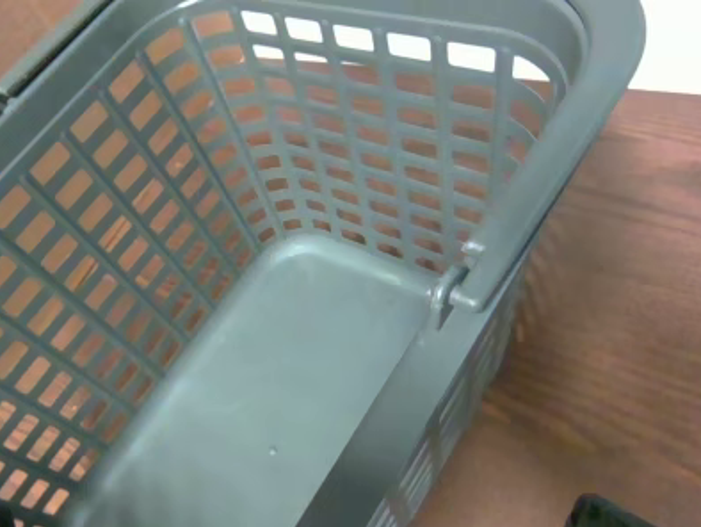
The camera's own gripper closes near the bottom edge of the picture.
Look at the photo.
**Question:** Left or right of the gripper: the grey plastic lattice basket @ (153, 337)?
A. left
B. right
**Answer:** A.

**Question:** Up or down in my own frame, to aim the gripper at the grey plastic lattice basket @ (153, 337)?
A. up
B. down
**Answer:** B.

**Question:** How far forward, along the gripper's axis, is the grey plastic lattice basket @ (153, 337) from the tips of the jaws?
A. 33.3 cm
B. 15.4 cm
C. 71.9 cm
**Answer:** A.

